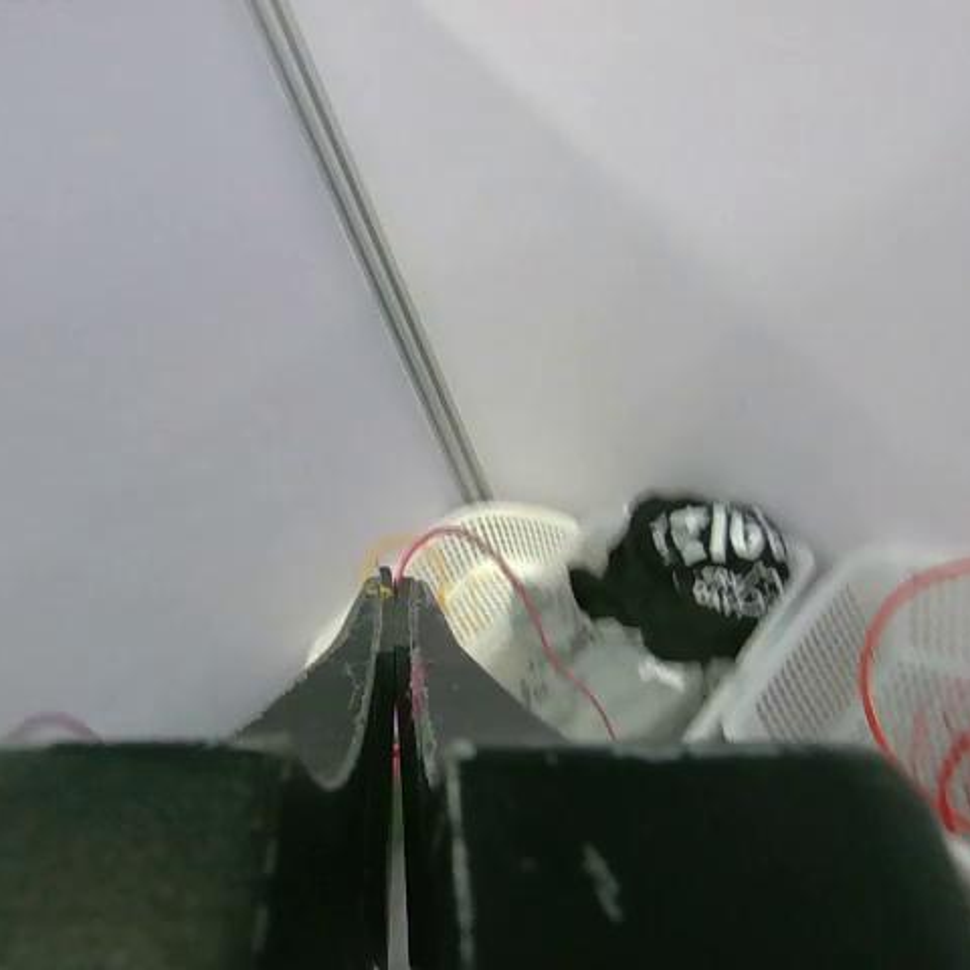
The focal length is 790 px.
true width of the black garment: 16.1 cm
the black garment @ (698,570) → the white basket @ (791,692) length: 13.0 cm
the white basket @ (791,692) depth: 67.4 cm
